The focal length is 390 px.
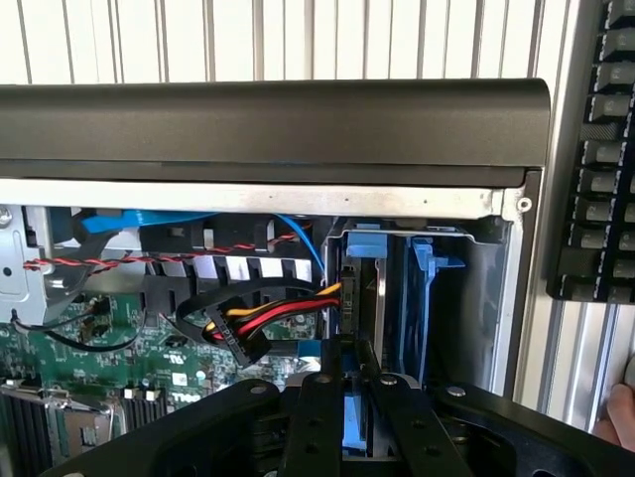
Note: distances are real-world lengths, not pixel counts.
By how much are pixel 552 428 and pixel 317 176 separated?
10.1cm

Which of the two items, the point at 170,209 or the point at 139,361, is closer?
the point at 170,209

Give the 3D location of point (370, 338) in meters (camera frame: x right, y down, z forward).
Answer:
(0.024, 0.042, 0.172)

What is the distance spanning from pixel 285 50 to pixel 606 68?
0.22 m

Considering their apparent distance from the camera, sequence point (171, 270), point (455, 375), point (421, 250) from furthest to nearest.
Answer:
point (171, 270)
point (455, 375)
point (421, 250)

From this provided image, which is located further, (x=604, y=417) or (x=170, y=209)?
(x=604, y=417)

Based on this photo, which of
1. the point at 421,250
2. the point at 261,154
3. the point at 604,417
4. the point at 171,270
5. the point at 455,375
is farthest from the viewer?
the point at 604,417

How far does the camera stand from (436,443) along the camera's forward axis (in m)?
0.07

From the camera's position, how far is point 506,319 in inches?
5.77

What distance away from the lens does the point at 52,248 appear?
17.3cm

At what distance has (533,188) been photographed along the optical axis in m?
0.13

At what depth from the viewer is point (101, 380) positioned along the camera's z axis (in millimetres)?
360

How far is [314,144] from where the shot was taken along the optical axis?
0.457 ft

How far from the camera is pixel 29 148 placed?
15.5 cm

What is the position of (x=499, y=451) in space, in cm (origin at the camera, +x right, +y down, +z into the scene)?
(4.1, 4.7, 8.7)

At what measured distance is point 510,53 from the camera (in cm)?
28.2

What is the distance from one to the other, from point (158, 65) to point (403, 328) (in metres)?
0.28

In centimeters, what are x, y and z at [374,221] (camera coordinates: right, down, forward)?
(2.4, -0.9, 16.7)

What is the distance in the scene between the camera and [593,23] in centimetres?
25.9

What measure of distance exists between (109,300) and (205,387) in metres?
0.11

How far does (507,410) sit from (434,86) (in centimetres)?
10.5

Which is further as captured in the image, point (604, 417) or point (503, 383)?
point (604, 417)

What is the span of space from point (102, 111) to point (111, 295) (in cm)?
23.7
